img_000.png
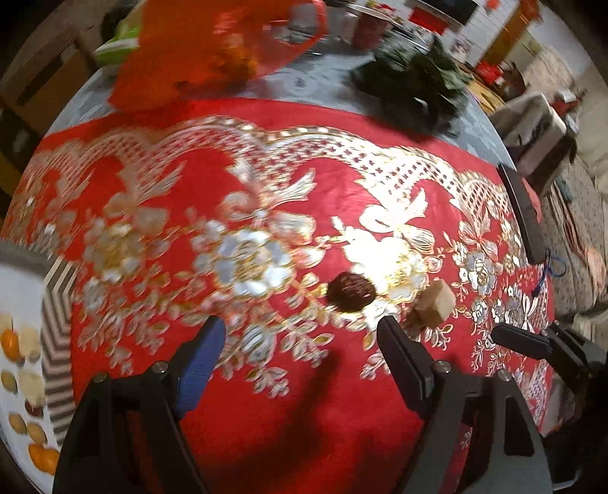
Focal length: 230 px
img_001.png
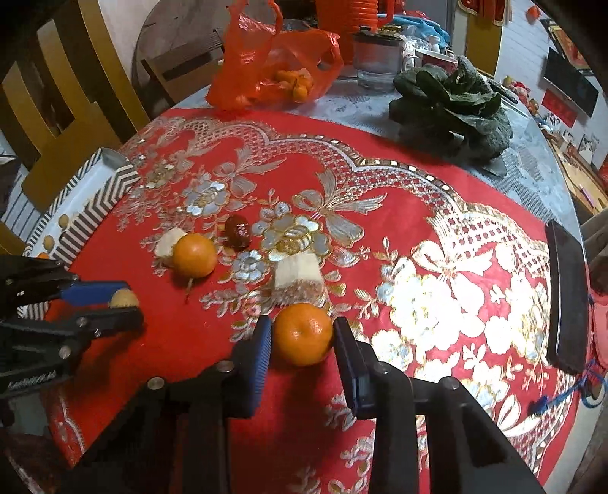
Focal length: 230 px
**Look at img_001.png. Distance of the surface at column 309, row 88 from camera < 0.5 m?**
yep

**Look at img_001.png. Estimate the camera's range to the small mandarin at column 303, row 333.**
0.109 m.

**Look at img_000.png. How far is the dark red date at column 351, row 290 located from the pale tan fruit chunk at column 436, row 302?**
Just about 0.060 m.

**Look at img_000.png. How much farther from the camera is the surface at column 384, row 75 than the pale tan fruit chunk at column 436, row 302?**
By about 0.080 m.

